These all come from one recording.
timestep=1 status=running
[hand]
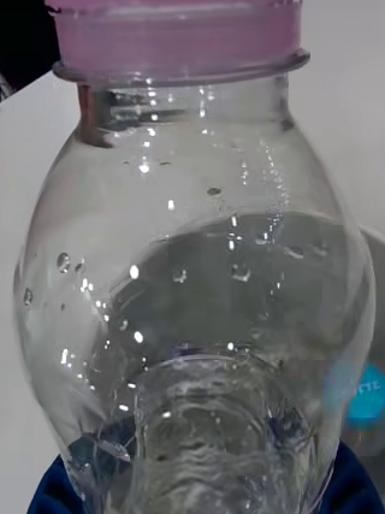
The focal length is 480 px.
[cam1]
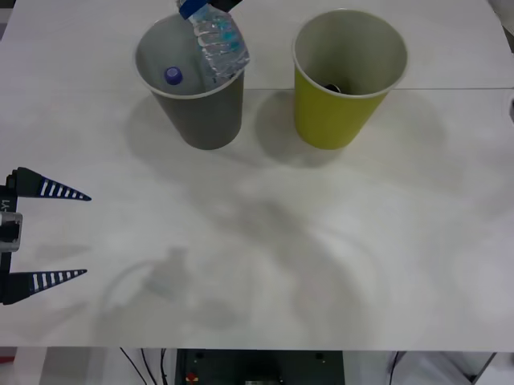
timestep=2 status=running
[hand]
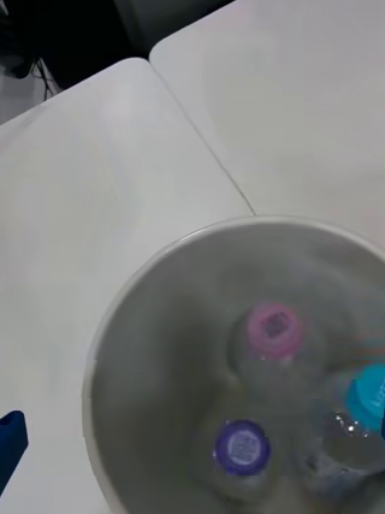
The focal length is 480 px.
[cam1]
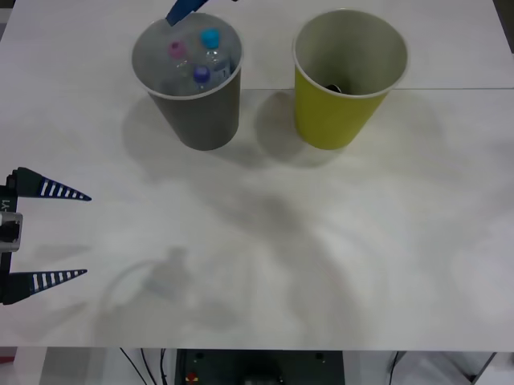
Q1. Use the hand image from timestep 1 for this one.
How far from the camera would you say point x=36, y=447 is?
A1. 18.9 inches

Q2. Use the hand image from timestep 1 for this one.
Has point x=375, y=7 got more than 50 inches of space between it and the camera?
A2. nope

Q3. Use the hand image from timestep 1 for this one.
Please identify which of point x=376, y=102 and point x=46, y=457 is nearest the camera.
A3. point x=46, y=457

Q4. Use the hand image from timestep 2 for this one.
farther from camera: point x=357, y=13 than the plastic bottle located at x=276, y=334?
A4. yep

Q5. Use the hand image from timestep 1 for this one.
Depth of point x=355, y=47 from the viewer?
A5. 24.7 inches

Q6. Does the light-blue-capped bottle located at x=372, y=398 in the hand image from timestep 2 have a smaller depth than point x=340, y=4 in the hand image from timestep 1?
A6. yep

